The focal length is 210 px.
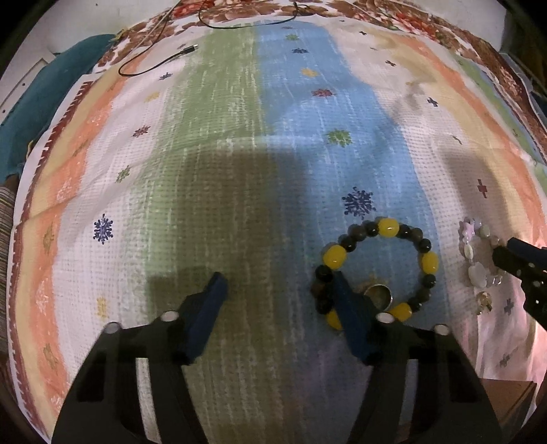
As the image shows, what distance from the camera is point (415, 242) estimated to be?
11.5 cm

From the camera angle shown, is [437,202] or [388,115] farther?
[388,115]

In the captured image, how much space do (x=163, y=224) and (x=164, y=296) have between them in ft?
0.151

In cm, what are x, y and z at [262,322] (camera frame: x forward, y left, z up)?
(10.5, 0.8, -5.2)

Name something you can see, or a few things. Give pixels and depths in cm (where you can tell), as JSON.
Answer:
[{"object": "bright striped cloth", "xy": [222, 153], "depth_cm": 14.2}, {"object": "black cable", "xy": [188, 50]}]

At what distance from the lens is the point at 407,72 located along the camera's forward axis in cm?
19.6

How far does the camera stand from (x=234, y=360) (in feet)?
0.316

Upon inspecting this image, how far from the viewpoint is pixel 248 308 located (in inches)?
4.26

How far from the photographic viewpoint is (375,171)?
0.442 ft

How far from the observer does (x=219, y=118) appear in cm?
16.1

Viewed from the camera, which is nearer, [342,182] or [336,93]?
[342,182]

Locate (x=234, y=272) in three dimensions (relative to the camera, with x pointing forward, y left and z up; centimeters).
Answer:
(11.5, 2.4, -2.6)

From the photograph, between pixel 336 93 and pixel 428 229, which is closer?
pixel 428 229

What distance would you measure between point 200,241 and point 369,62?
299 millimetres

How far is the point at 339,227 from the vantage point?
0.123 metres

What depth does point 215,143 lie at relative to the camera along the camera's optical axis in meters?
0.146

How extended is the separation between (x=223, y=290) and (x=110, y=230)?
0.102 m

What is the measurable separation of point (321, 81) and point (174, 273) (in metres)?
0.218
